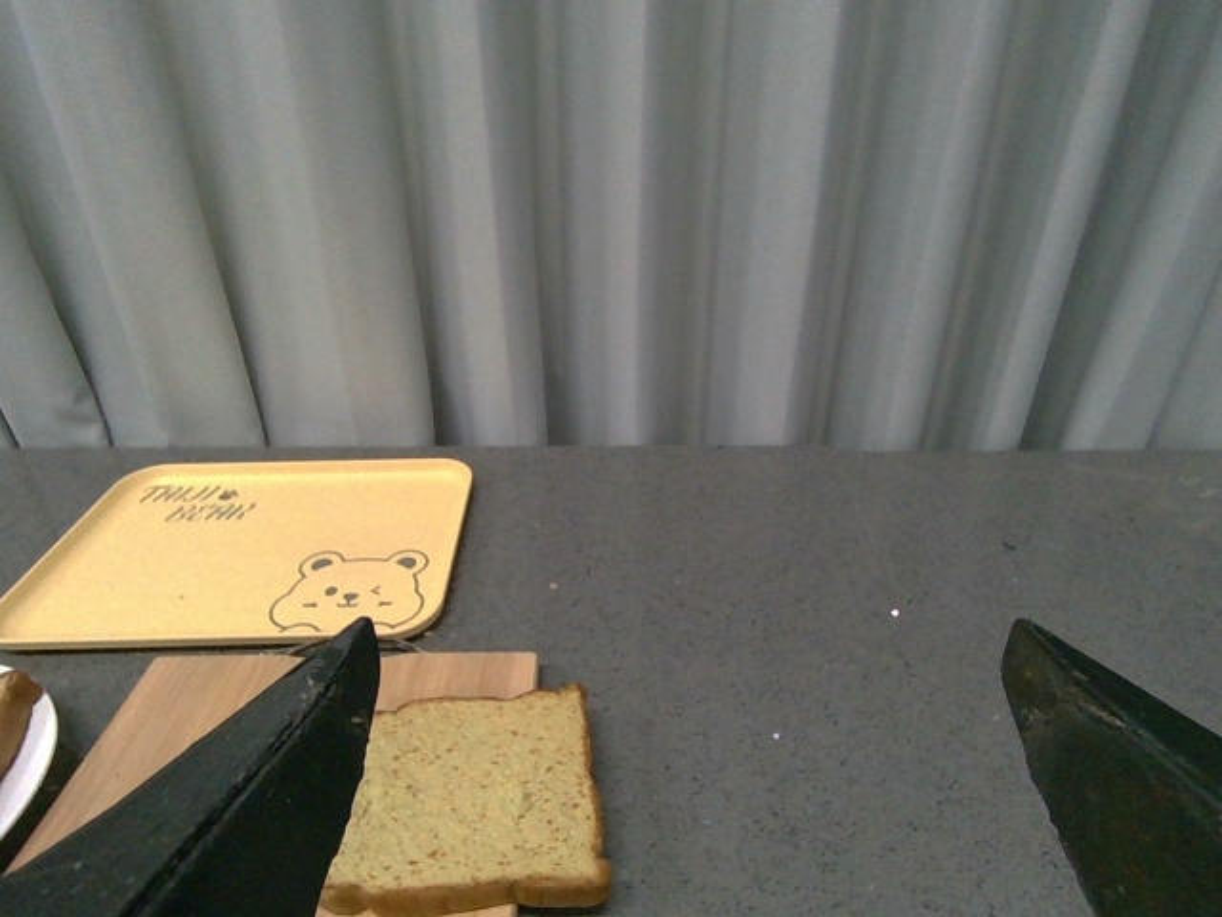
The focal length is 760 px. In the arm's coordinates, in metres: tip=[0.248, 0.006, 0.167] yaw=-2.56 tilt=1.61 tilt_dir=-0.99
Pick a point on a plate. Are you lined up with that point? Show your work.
Plate: pixel (31, 765)
Spot straight below the gripper: below the picture
Gap right in the picture ≈ -0.314 m
Gap up in the picture ≈ 0.194 m
Picture right, in the arm's axes = (cos(yaw), sin(yaw)) = (cos(-2.56), sin(-2.56)) = (-0.836, -0.549)
Picture up, in the arm's axes = (-sin(yaw), cos(yaw)) = (0.549, -0.836)
Move = gap right × picture right + gap up × picture up = -0.314 × (-0.836, -0.549) + 0.194 × (0.549, -0.836) = (0.369, 0.010) m
New position = tip + move = (0.248, 0.006) + (0.369, 0.010) = (0.617, 0.016) m
Distance to move = √(0.369² + 0.010²) = 0.369 m
Lined up (within 0.02 m)? 0.369 ≥ 0.02, so no
